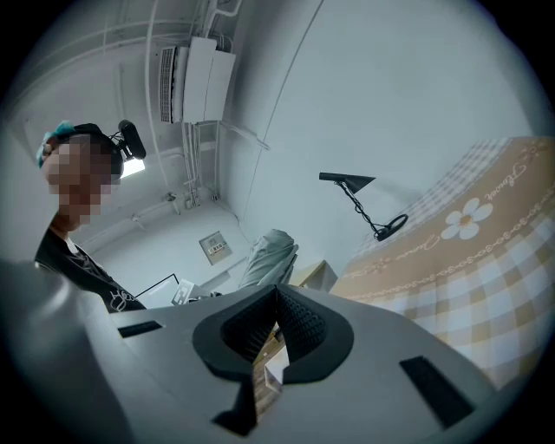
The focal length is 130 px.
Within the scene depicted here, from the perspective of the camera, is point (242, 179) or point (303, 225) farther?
point (242, 179)

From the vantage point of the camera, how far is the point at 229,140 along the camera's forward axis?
161.2cm

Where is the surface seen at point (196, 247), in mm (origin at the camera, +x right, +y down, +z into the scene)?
(-1372, 471, 1982)

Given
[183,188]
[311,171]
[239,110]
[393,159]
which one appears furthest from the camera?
[183,188]

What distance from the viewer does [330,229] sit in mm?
1100

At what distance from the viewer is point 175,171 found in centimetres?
168.6

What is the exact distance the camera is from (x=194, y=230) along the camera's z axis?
6.904 ft

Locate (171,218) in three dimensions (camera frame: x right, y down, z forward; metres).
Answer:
(-1.952, -0.012, 2.021)

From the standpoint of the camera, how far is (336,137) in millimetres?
750

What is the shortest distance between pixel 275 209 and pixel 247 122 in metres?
1.051

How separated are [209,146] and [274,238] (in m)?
2.130

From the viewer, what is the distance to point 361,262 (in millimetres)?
554

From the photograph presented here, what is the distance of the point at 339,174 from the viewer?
2.077 ft

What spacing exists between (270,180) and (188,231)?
5.719 feet

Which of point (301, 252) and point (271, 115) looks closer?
point (271, 115)

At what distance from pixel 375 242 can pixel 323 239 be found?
0.616 m

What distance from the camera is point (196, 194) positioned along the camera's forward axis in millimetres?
2167

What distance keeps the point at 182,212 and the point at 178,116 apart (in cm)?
171.9

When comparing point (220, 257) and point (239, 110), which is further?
point (220, 257)

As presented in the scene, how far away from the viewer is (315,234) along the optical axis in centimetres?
125.1

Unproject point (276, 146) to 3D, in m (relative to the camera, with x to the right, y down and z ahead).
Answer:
(-0.017, -0.681, 1.140)

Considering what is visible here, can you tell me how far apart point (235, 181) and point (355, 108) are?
1.763 meters

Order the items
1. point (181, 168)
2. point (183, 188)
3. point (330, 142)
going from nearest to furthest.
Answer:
point (330, 142), point (181, 168), point (183, 188)
